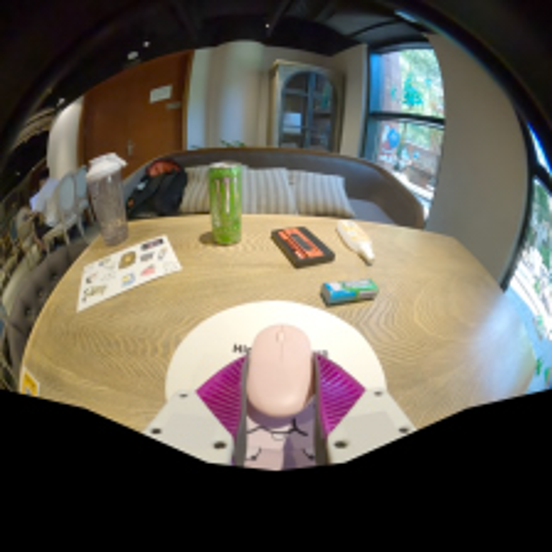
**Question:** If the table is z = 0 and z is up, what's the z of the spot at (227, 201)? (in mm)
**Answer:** 88 mm

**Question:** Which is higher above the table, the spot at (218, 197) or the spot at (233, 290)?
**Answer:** the spot at (218, 197)

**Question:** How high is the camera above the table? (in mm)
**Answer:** 208 mm

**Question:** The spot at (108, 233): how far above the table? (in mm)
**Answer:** 31 mm

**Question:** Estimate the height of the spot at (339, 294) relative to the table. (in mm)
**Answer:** 17 mm

